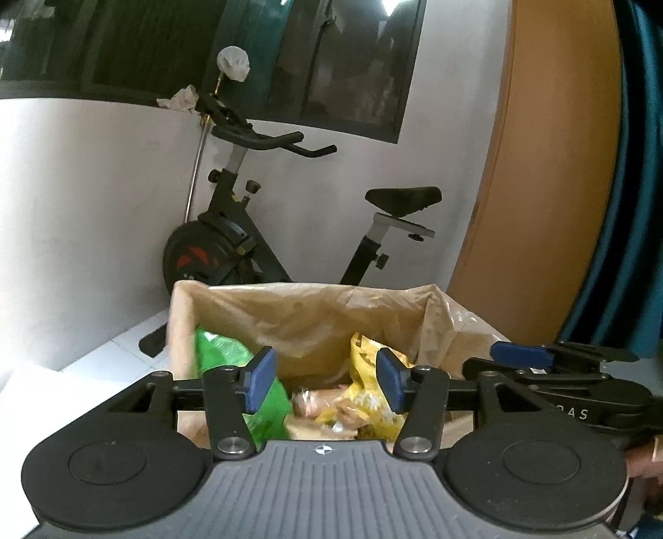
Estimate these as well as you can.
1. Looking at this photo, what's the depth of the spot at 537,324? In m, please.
approximately 0.599 meters
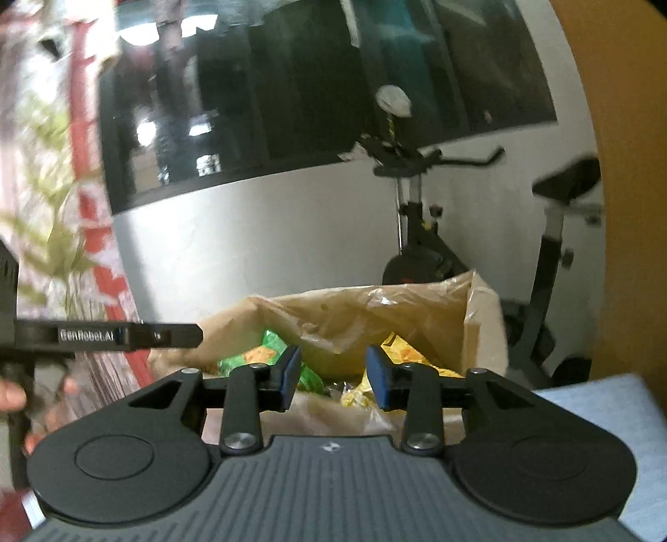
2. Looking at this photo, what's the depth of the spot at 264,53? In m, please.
approximately 1.356 meters
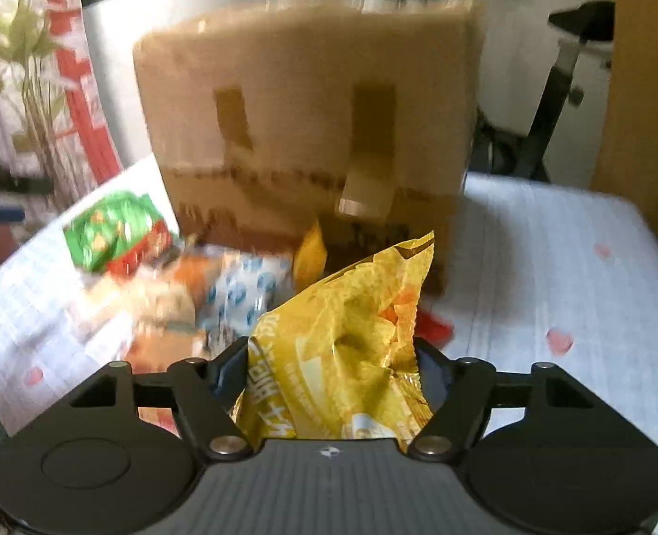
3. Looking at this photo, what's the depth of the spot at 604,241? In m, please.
approximately 0.303 meters
